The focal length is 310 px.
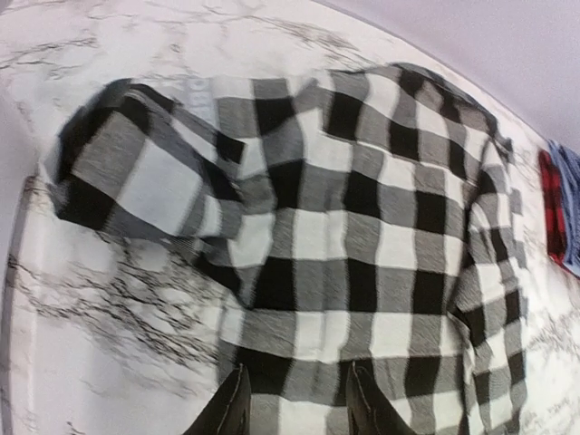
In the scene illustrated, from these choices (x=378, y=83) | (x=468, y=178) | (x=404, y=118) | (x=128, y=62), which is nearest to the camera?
(x=128, y=62)

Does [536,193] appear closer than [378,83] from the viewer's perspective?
No

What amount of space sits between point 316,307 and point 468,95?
343 mm

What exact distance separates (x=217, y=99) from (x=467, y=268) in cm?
27.9

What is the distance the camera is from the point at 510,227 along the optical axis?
0.309 m

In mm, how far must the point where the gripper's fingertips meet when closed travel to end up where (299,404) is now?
134

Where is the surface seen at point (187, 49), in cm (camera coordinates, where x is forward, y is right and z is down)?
(24.4, -10.2, -16.4)

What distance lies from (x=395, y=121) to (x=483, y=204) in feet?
0.429

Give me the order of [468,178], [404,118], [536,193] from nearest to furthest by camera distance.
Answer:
[404,118], [468,178], [536,193]

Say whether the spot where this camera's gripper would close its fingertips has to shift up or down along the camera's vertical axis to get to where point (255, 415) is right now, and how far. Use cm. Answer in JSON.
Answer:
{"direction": "down", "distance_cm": 8.3}

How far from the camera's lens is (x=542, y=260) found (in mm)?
353

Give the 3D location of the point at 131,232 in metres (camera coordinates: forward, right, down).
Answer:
(0.151, -0.089, 0.005)

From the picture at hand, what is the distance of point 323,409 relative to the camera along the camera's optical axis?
0.655ft

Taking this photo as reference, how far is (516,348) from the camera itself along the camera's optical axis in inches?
10.70

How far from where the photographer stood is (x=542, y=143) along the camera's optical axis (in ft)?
1.445

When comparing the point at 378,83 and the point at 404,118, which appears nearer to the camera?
the point at 378,83

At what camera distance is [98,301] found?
0.583 feet

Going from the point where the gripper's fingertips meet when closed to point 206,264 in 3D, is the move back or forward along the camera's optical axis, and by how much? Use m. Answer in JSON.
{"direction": "forward", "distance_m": 0.097}

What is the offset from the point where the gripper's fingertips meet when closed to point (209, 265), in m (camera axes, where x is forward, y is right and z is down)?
(0.098, -0.056, -0.026)

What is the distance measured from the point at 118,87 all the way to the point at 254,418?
0.778 ft

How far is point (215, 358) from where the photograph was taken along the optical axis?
0.196m

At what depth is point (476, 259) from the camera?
0.264m

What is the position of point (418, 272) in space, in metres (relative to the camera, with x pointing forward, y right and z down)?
(0.261, 0.111, 0.044)

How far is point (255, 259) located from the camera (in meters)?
0.213

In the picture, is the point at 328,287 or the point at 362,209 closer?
the point at 328,287

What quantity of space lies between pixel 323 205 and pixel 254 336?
11.6cm

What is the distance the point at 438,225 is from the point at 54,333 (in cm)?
34.1
